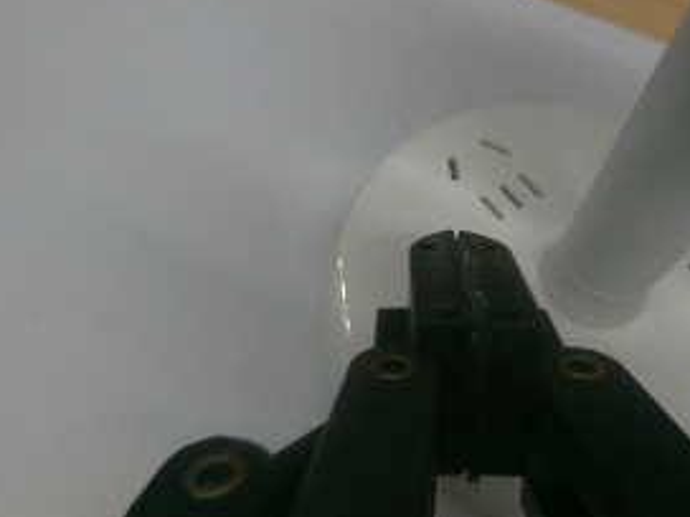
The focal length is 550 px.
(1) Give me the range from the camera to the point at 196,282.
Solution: ~15.1 cm.
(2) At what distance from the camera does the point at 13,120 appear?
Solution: ~18.0 cm.
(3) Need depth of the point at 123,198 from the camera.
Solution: ~16.5 cm.
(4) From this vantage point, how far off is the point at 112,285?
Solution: ~15.1 cm.
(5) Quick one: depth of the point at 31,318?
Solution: ~14.5 cm.
